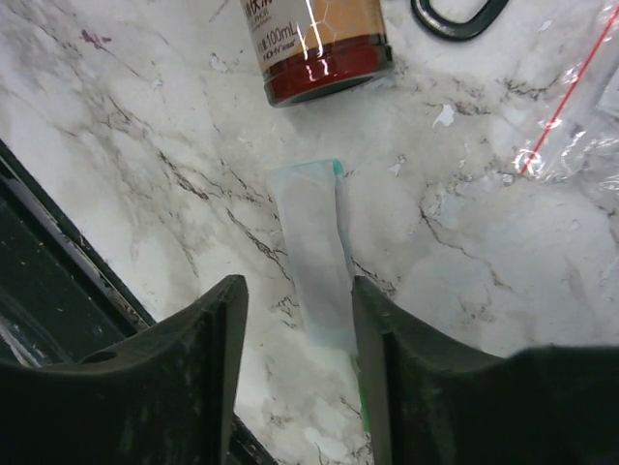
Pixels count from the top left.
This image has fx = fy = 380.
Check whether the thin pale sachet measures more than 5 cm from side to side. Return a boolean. false
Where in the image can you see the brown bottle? column 314, row 40
